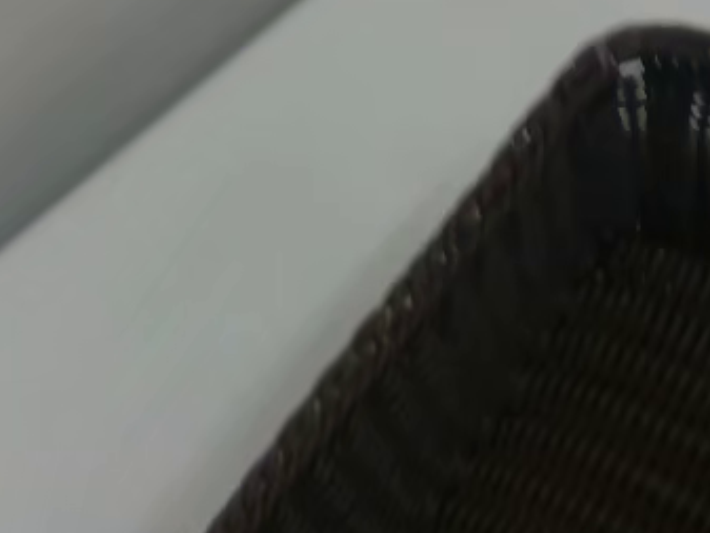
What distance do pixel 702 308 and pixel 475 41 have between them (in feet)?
0.765

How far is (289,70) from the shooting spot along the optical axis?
72.2cm

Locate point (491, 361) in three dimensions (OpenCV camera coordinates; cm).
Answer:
(5.6, 3.9, 52.2)

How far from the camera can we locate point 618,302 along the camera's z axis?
1.799 feet

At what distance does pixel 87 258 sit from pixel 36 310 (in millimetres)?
37

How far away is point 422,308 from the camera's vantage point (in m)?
0.470

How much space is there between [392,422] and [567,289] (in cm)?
12.1

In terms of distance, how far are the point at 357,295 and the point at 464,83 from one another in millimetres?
142

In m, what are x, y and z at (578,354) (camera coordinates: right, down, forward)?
(0.094, 0.037, 0.538)

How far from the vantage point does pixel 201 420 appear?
60.0 centimetres

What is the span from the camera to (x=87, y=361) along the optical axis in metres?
0.634

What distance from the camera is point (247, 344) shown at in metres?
0.621

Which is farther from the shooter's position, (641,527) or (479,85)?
(479,85)

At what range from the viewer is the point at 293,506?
1.435ft

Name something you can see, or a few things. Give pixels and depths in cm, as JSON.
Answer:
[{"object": "black basket", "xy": [649, 451], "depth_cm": 50.5}, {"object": "table", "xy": [228, 304], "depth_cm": 63.7}]

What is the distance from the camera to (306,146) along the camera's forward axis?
68.8 centimetres

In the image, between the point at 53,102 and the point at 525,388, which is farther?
the point at 53,102
